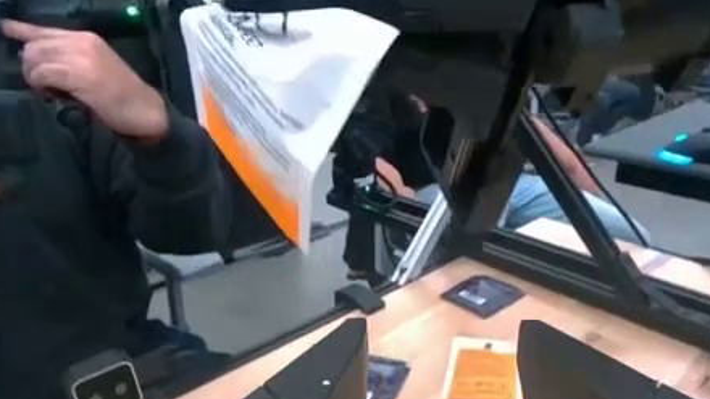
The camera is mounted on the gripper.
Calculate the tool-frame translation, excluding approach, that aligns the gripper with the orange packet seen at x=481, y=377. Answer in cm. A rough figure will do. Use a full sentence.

The sideways and vertical offset from the gripper's axis to the orange packet seen at x=481, y=377 is 6 centimeters to the right and 20 centimeters down.

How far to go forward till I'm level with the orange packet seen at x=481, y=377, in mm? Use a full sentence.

Ignoring sideways offset, the orange packet seen at x=481, y=377 is ahead of the fingertips along the approach axis by 289 millimeters.

